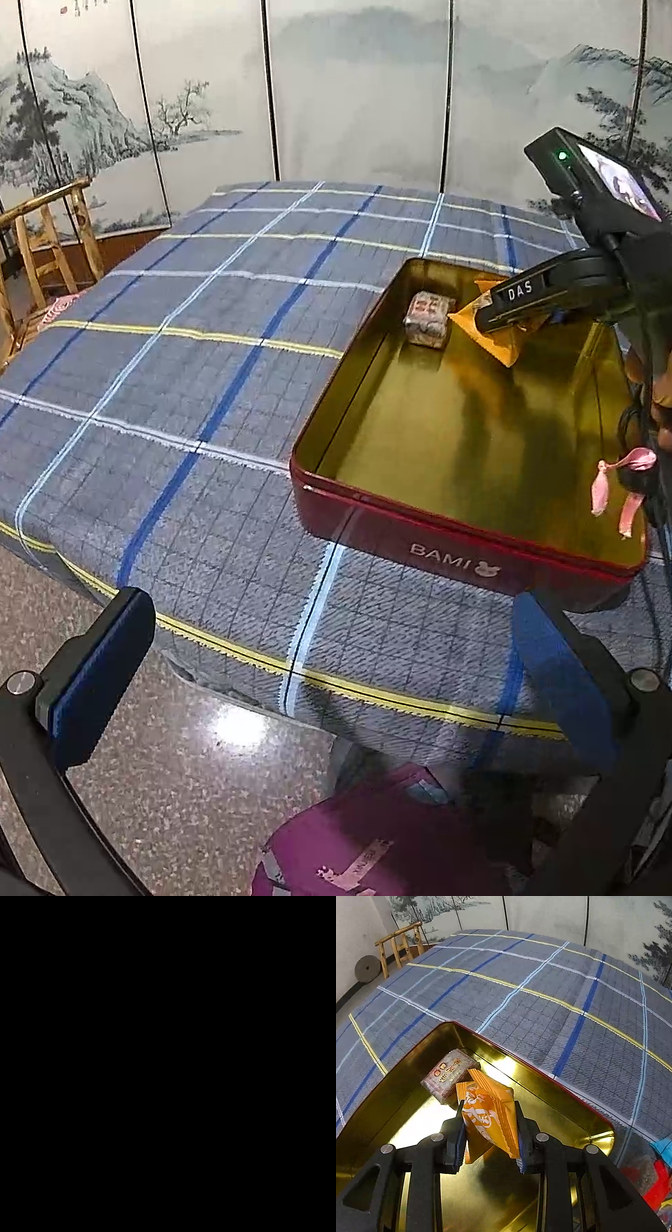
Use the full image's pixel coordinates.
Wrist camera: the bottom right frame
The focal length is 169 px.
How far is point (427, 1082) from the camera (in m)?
0.152
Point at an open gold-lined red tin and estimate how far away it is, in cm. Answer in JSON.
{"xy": [400, 1073], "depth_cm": 14.2}
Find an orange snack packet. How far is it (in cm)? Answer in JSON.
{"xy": [488, 1114], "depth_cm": 9.3}
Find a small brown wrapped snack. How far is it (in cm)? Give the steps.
Pixel: (448, 1077)
Edges: (433, 1096), (470, 1056)
Size in pixels = √((470 − 433)² + (1096 − 1056)²) = 54 px
Real size ≈ 5.1 cm
Distance from the camera = focal length × real size ÷ size in pixels = 169 × 5.1 ÷ 54 = 16.0 cm
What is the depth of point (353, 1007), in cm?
179.6
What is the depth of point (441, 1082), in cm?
14.9
